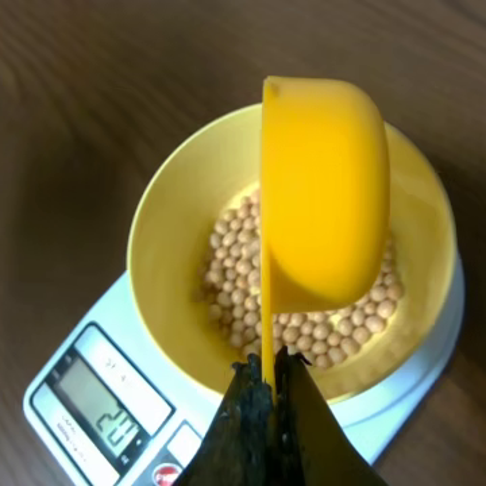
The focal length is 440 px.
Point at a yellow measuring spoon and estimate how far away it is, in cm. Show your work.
Position in the image: (323, 181)
Endpoints: (261, 232), (386, 232)
Span in the image = 386 − 261 = 125 px
Physical span ≈ 2.9 cm
Distance = focal length × physical span / span in the image = 440 × 2.9 / 125 = 10.2 cm
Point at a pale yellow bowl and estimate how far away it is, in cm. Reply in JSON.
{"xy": [205, 176], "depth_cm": 19.2}
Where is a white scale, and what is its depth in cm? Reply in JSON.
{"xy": [119, 413], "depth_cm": 21.4}
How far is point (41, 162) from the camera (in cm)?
31.0
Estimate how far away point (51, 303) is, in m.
0.27
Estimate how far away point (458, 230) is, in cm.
23.2
